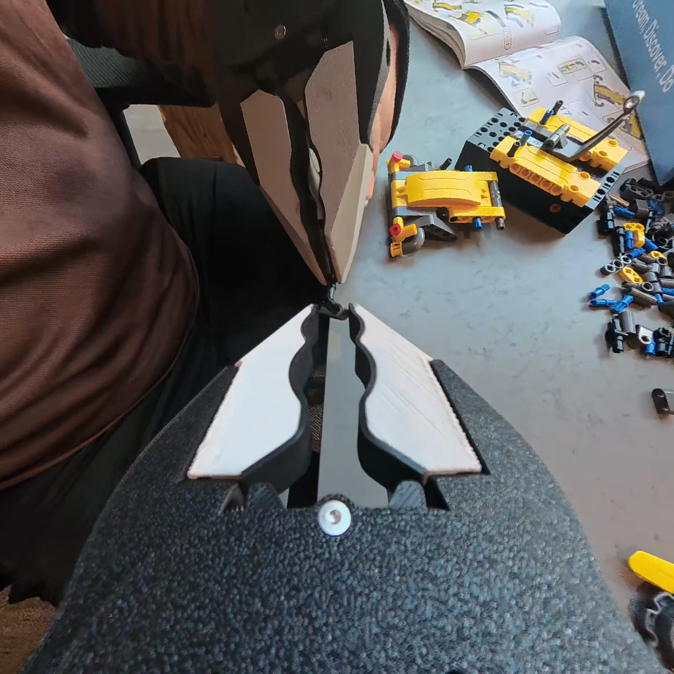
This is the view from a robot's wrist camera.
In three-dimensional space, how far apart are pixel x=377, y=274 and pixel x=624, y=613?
0.217 m
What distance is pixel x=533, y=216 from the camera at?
0.224 m
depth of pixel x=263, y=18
0.131 m
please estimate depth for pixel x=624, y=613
0.134 m
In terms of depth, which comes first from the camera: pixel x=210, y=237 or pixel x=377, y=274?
Pixel x=377, y=274
